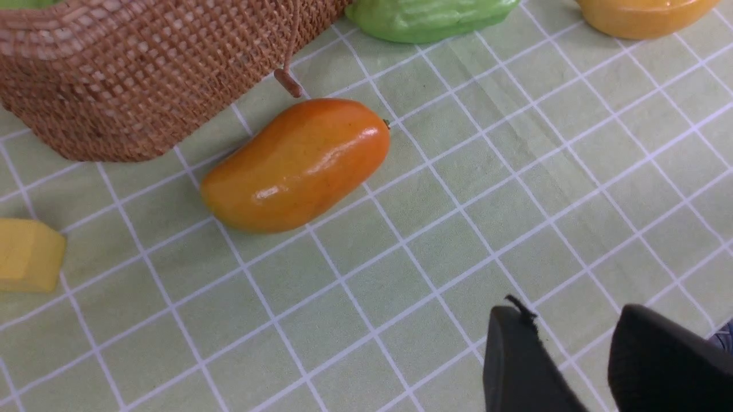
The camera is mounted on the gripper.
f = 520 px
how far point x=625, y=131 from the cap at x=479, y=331 not in view
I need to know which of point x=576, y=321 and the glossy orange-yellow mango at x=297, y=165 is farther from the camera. point x=576, y=321
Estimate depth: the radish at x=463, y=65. can't see any radish
